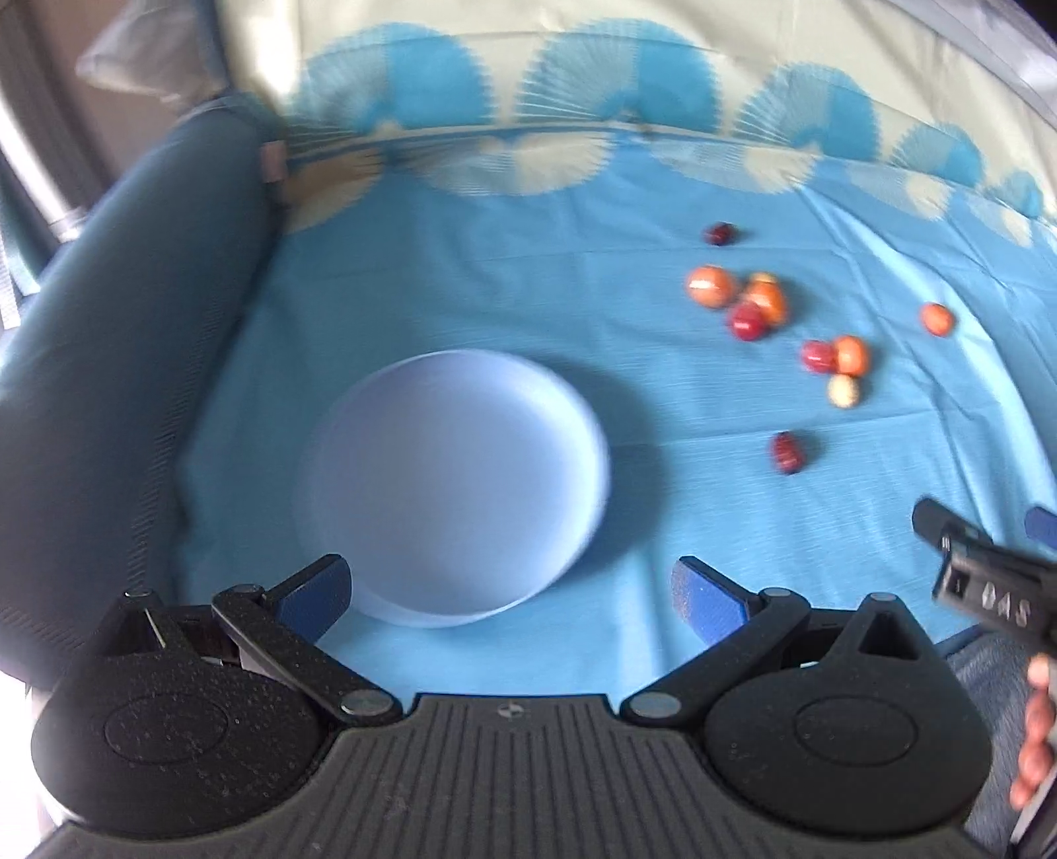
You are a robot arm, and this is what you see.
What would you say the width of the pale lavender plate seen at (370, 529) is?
19.6 centimetres
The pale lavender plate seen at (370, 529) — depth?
31.0 centimetres
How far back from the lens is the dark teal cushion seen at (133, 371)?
29.8 centimetres
